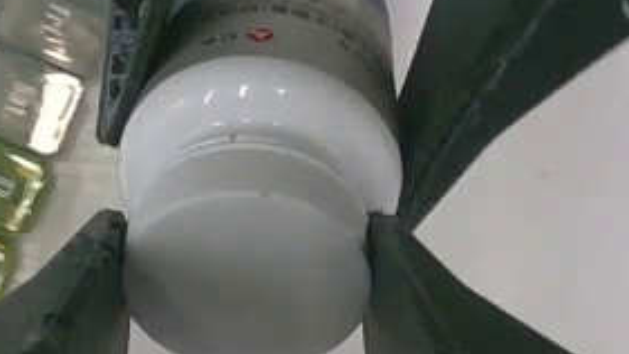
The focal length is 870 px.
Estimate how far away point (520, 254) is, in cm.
33.3
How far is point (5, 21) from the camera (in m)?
0.285
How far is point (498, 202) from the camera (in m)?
0.333
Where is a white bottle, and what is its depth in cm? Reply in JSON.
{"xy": [258, 148], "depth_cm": 13.1}
